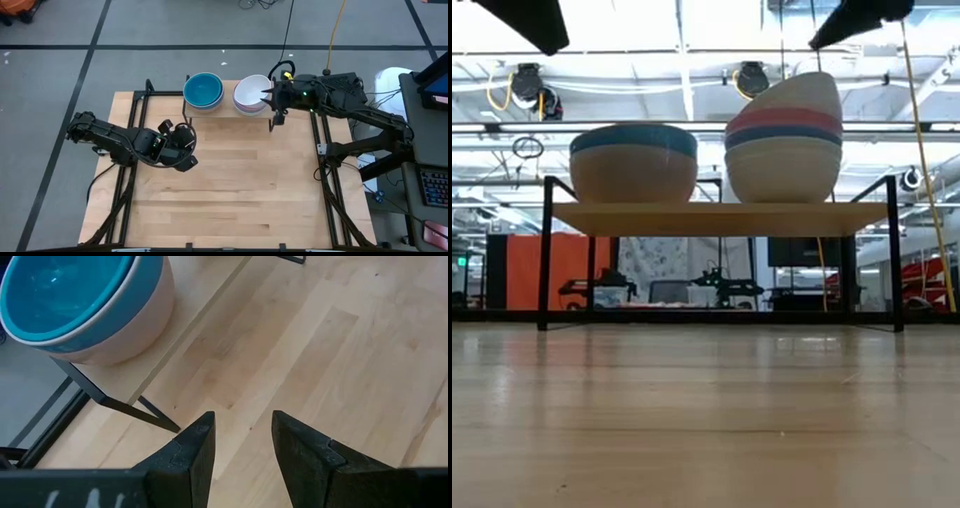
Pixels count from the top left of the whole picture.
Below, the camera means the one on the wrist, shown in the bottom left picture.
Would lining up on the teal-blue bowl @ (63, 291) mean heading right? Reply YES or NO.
NO

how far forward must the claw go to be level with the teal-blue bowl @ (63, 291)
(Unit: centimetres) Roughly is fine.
roughly 15 cm

